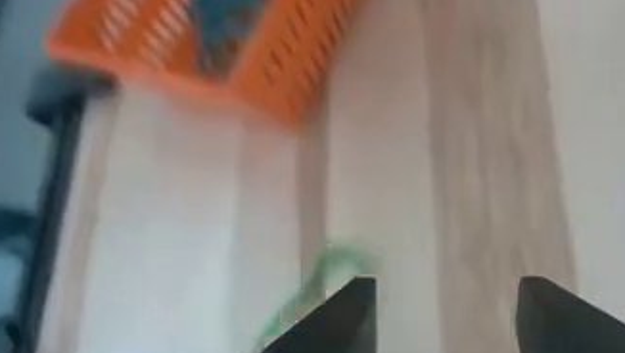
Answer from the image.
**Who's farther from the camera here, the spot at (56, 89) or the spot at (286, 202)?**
The spot at (56, 89).

